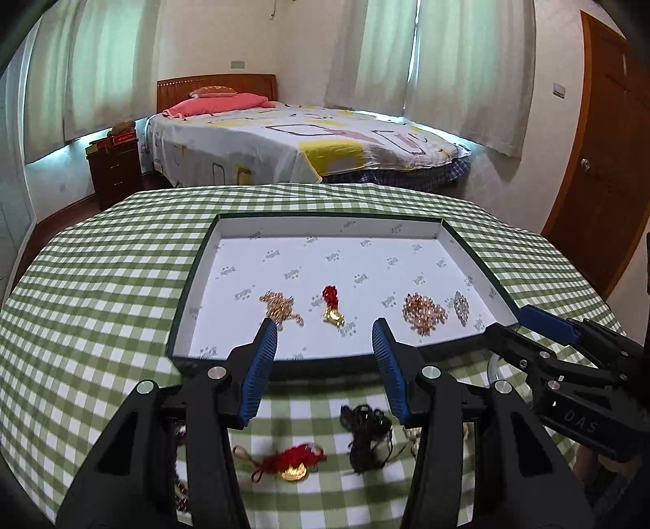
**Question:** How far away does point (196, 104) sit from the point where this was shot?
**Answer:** Approximately 59.7 in

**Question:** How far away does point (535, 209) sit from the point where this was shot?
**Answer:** Approximately 47.9 in

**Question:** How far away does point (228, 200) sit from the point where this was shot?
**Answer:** Approximately 16.3 in

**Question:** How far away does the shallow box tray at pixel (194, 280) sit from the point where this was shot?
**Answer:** Approximately 8.6 in

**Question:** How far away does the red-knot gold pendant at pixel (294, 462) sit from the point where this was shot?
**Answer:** Approximately 4.7 in

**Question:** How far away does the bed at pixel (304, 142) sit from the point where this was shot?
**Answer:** Approximately 21.9 in

